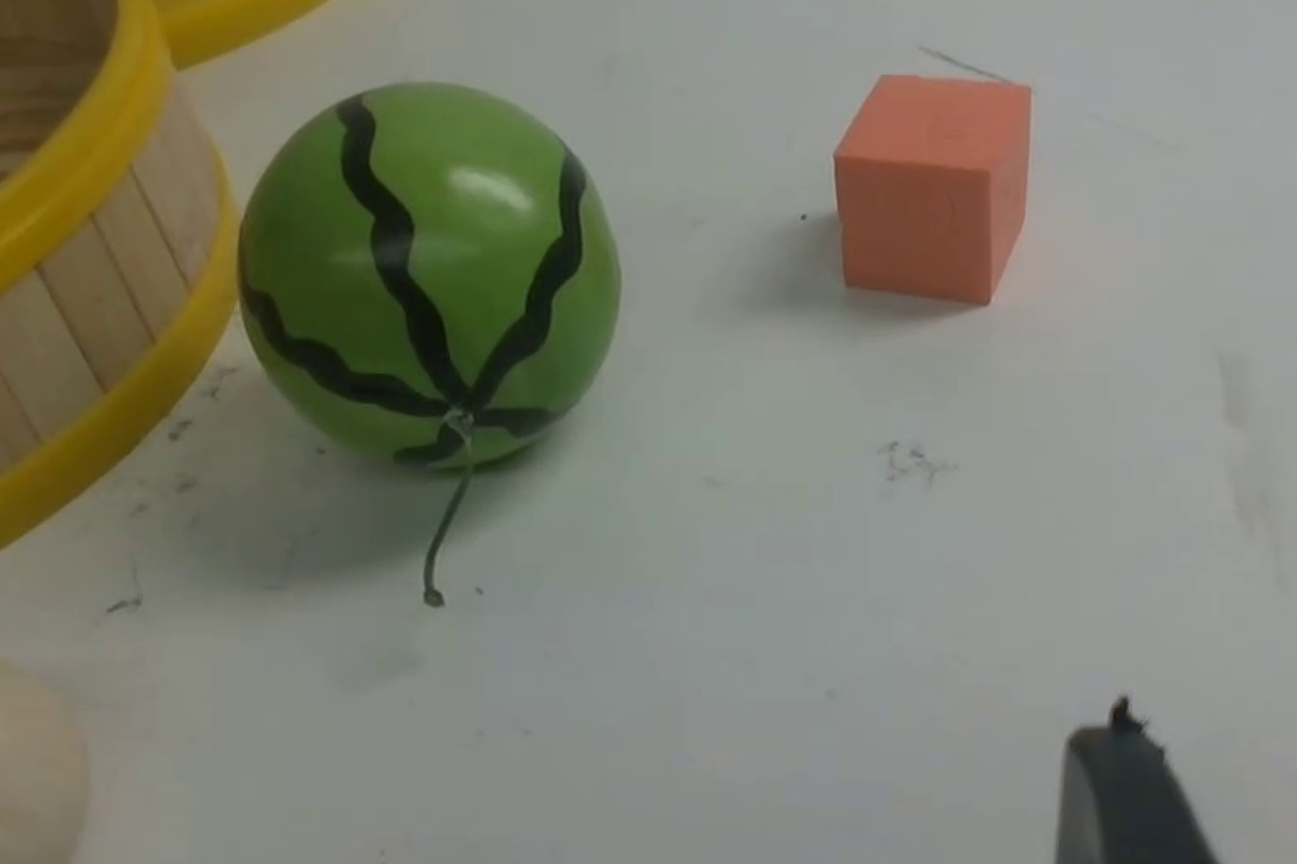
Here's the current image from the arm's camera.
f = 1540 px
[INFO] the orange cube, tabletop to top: 36 millimeters.
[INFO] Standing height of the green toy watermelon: 77 millimeters.
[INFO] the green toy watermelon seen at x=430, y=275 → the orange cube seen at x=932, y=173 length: 111 millimeters.
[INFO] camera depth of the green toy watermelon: 284 millimeters.
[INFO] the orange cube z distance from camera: 326 millimeters.
